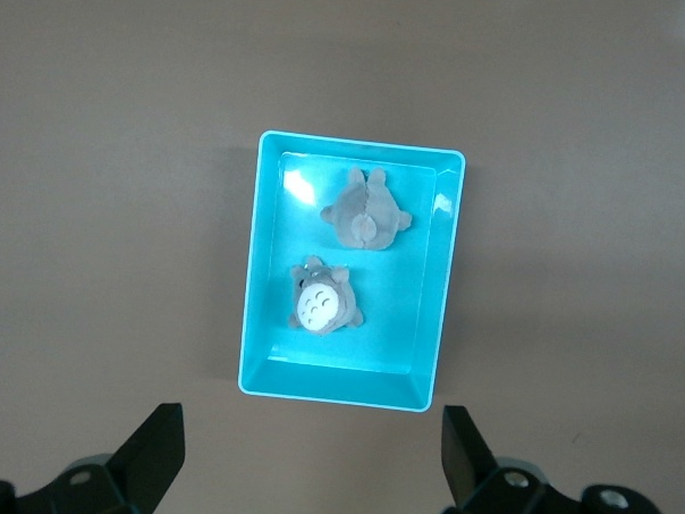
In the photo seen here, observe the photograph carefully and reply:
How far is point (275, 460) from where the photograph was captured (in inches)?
25.77

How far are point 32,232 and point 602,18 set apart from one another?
839 millimetres

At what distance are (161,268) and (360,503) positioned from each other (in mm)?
462

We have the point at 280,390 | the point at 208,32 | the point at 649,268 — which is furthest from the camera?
the point at 649,268

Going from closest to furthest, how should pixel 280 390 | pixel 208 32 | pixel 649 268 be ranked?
pixel 280 390 < pixel 208 32 < pixel 649 268

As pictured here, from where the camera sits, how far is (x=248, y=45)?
59.4 cm

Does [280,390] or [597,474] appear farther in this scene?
[597,474]

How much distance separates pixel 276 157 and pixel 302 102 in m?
0.086

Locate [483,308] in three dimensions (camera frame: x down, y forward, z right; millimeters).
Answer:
(74, 633, 204)

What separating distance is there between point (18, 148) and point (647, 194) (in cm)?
88.0

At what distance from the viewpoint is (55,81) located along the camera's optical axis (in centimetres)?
59.6

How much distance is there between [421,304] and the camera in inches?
24.68

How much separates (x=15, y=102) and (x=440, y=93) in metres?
0.582

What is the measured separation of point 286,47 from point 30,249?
45.9 cm

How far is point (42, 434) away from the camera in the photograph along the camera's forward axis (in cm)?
64.7

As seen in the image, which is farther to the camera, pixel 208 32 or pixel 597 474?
pixel 597 474

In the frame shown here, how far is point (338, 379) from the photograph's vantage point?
0.603m

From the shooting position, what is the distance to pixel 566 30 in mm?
594

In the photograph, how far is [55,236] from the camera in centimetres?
61.7

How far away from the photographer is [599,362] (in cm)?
64.3

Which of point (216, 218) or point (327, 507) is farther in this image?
point (327, 507)

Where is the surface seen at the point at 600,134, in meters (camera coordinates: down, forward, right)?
(-0.170, 0.609, 0.357)

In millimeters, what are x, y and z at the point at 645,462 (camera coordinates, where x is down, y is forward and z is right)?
(313, 661, 462)
